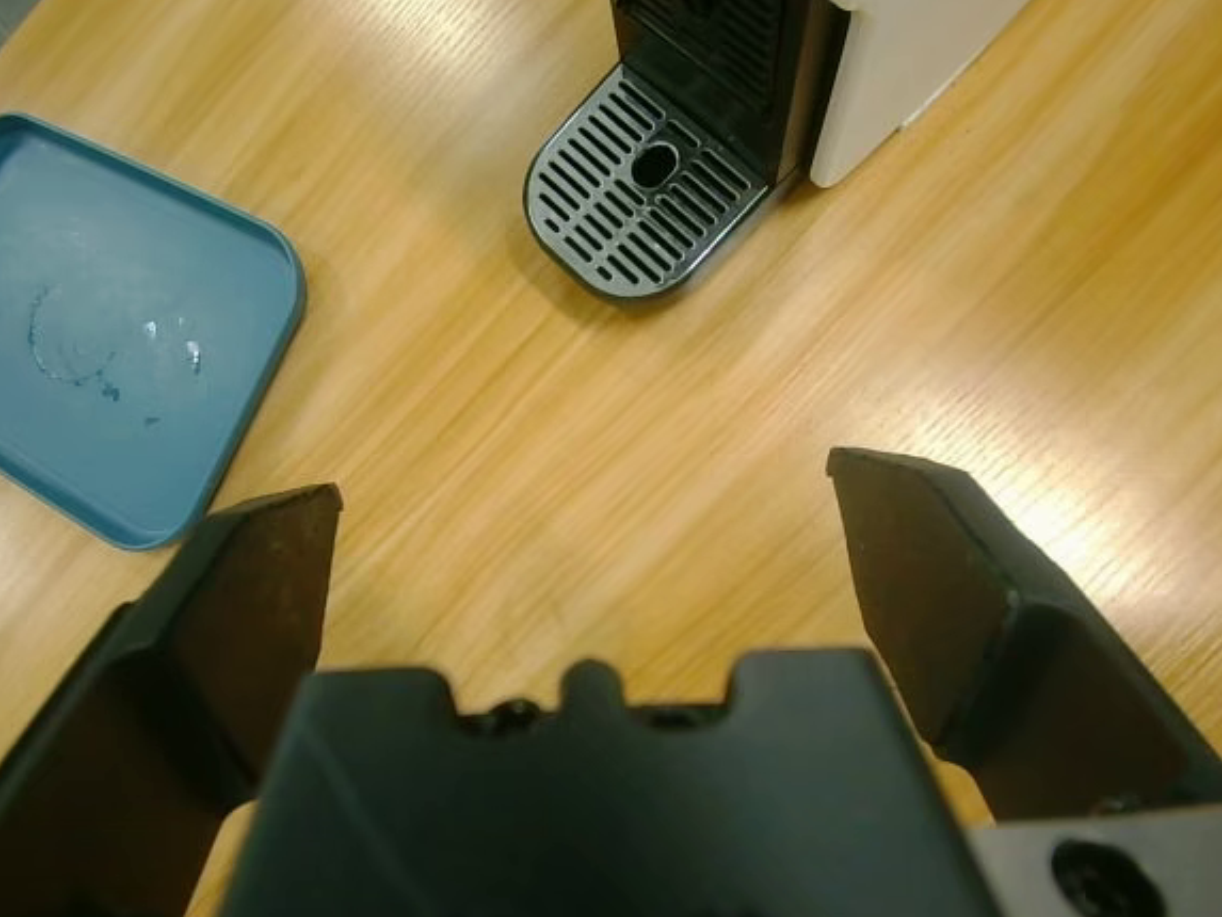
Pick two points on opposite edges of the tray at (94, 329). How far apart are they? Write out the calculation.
Actual span ≈ 17.1 cm
Edge pixels: (13, 479), (159, 176)
Span in the image = √((159 - 13)² + (479 - 176)²) = 336 px
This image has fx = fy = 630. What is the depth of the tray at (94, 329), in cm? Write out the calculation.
Depth = focal length · actual span / span in the image = 630 · 17.1 / 336 = 32.1 cm
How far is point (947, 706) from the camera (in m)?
0.084
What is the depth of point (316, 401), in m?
0.300
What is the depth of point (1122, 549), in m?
0.238
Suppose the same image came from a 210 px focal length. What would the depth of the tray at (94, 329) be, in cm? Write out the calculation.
Depth = focal length · actual span / span in the image = 210 · 17.1 / 336 = 10.7 cm
